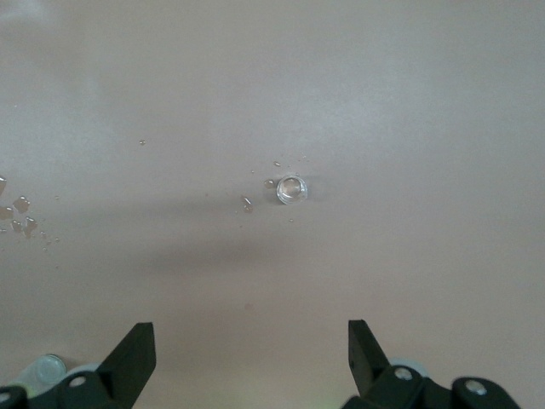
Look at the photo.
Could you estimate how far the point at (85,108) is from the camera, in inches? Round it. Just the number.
24
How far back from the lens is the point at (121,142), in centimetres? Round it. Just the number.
62
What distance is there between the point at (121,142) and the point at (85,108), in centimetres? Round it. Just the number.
9
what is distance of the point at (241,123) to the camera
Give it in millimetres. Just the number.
605
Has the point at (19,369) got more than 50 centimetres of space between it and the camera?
Yes
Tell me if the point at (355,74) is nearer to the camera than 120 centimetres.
Yes
